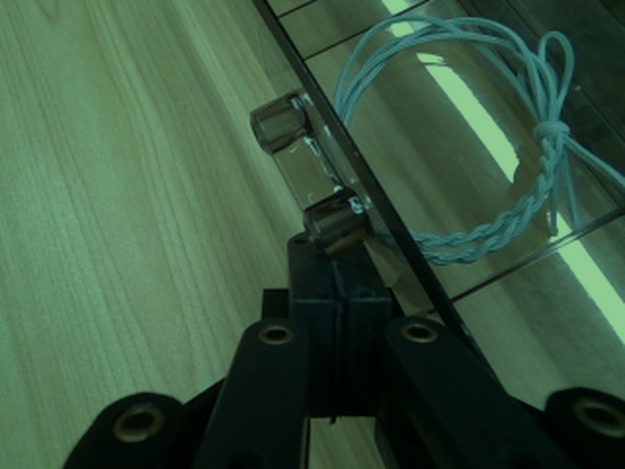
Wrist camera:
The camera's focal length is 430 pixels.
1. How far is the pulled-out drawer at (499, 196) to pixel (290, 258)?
3.1 inches
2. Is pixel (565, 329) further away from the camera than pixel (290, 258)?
yes
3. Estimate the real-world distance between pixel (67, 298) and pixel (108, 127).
2.2 inches
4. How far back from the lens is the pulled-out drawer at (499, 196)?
5.3 inches
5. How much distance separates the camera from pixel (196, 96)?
5.5 inches
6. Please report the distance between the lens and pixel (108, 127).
5.2 inches
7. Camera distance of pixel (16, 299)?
4.5 inches
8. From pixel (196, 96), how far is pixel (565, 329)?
5.2 inches
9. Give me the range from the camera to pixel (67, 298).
4.5 inches
